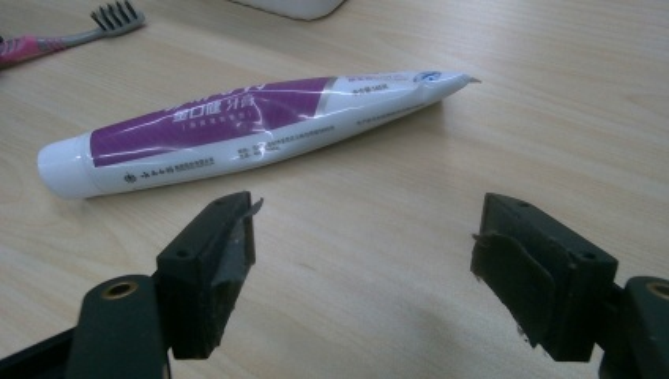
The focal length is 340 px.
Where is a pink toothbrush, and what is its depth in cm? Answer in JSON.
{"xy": [117, 19], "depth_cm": 24.1}
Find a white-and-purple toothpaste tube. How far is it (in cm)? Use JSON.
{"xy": [232, 131], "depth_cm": 15.5}
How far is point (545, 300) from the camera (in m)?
0.069
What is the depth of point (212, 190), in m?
0.167
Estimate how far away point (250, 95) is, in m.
0.157
